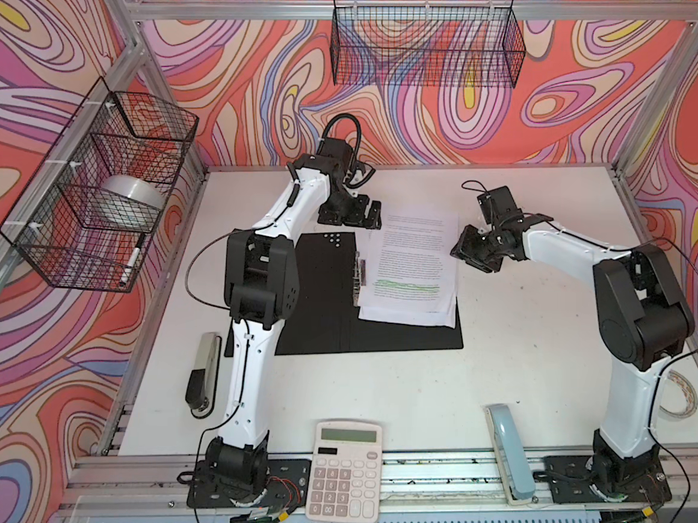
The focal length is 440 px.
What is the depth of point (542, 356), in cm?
87.7
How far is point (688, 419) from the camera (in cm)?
80.3
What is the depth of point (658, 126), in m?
1.125
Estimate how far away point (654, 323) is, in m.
0.532
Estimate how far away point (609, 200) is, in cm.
119.1
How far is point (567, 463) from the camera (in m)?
0.765
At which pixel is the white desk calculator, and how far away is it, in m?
(348, 455), 0.755 m
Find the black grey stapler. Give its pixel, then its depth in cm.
(200, 392), 79.7 cm
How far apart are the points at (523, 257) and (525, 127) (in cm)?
56.3
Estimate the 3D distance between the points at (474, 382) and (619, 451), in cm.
28.2
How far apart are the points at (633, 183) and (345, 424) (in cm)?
100.0
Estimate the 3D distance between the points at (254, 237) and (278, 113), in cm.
59.9
